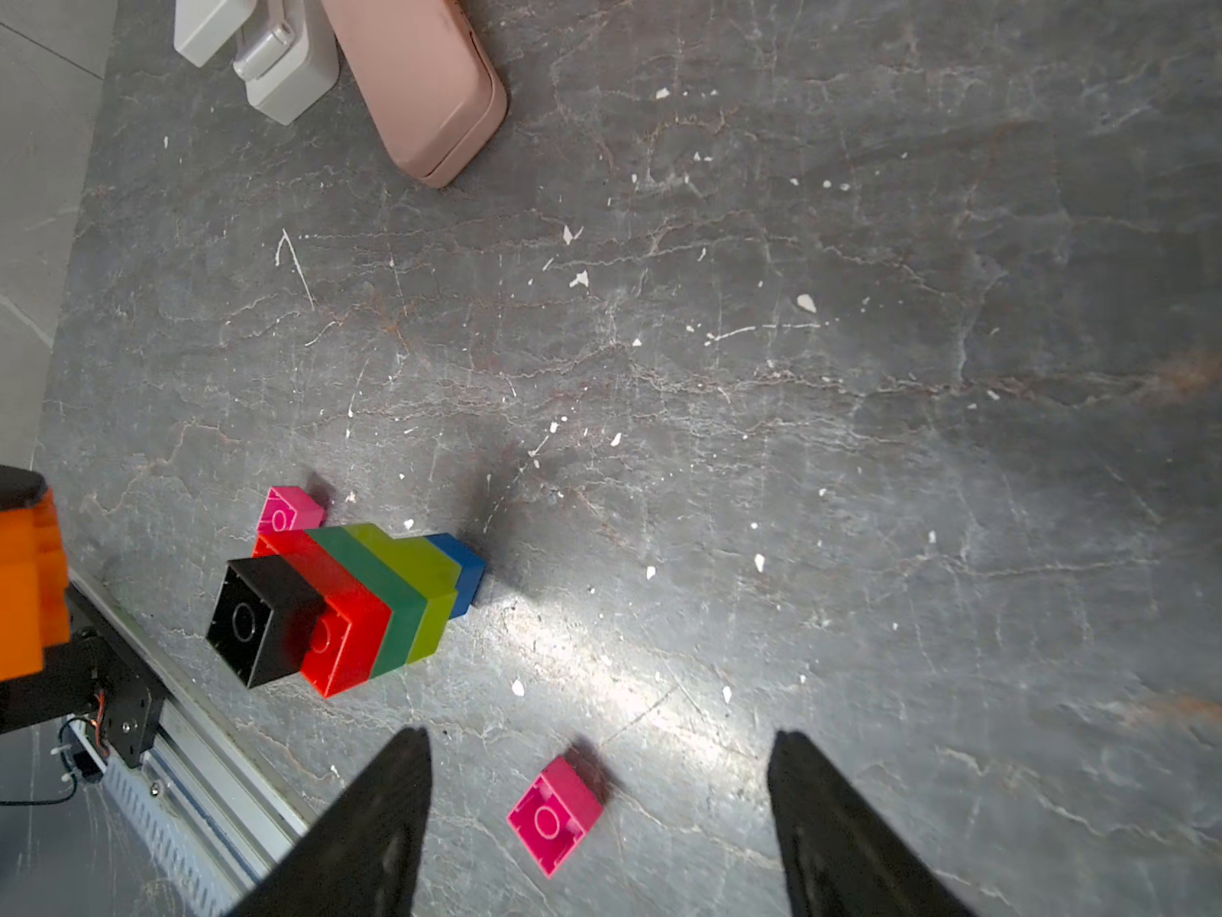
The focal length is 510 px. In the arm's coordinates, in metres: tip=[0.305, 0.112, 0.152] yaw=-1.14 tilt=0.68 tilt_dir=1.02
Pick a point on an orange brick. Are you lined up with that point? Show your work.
Orange brick: pixel (21, 587)
Where the gripper would land if lowered vertically: (745, 611)
Error right in the image ≈ -0.164 m
Error up in the image ≈ 0.021 m
Image right, in the arm's axes = (cos(yaw), sin(yaw)) = (cos(-1.14), sin(-1.14)) = (0.418, -0.909)
Image up, in the arm's axes = (-sin(yaw), cos(yaw)) = (0.909, 0.418)
Move = error right × image right + error up × image up = -0.164 × (0.418, -0.909) + 0.021 × (0.909, 0.418) = (-0.049, 0.158) m
New position = tip + move = (0.305, 0.112) + (-0.049, 0.158) = (0.256, 0.270) m
Length of the move = √((-0.049)² + 0.158²) = 0.165 m
Lined up (within 0.02 m)? 0.165 ≥ 0.02, so no
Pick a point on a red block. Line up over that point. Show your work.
Red block: pixel (346, 604)
Where the gripper would land if lowered vertically: (745, 611)
Error right in the image ≈ -0.142 m
Error up in the image ≈ 0.006 m
Image right, in the arm's axes = (cos(yaw), sin(yaw)) = (cos(-1.14), sin(-1.14)) = (0.418, -0.909)
Image up, in the arm's axes = (-sin(yaw), cos(yaw)) = (0.909, 0.418)
Move = error right × image right + error up × image up = -0.142 × (0.418, -0.909) + 0.006 × (0.909, 0.418) = (-0.054, 0.132) m
New position = tip + move = (0.305, 0.112) + (-0.054, 0.132) = (0.251, 0.244) m
Length of the move = √((-0.054)² + 0.132²) = 0.143 m
Already lined up (within 0.02 m)? 0.143 ≥ 0.02, so no
